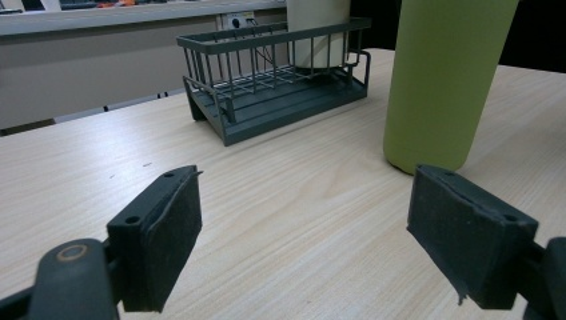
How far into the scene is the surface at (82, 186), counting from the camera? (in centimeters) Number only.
26.0
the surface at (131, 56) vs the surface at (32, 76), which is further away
surface at (131, 56)
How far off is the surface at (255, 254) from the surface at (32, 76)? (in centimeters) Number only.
151.8
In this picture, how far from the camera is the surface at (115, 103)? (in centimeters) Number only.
145.7
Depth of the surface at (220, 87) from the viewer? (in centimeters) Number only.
35.2
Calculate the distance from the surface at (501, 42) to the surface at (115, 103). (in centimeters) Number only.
162.2
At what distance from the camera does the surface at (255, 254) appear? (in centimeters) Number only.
18.3
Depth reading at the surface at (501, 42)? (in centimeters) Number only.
18.9
